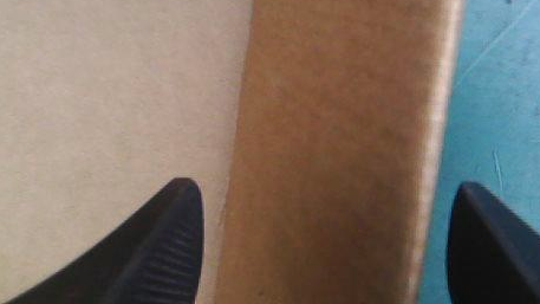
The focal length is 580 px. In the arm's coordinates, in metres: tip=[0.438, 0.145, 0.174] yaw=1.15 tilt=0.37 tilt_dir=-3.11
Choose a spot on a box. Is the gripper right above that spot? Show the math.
Box: at (238, 25)
Spot straight below the gripper: (359, 154)
Offset right in the image ~ -0.044 m
Offset up in the image ~ 0.044 m
Image right, in the arm's axes = (cos(yaw), sin(yaw)) = (cos(1.15), sin(1.15)) = (0.408, 0.913)
Image up, in the arm's axes = (-sin(yaw), cos(yaw)) = (-0.913, 0.408)
Move = offset right * image right + offset up * image up = -0.044 * (0.408, 0.913) + 0.044 * (-0.913, 0.408) = (-0.058, -0.022) m
New position = tip + move = (0.438, 0.145) + (-0.058, -0.022) = (0.380, 0.123) m
Distance to move = sqrt((-0.058)**2 + (-0.022)**2) = 0.062 m
Lined up (within 0.02 m)? 0.062 >= 0.02, so no
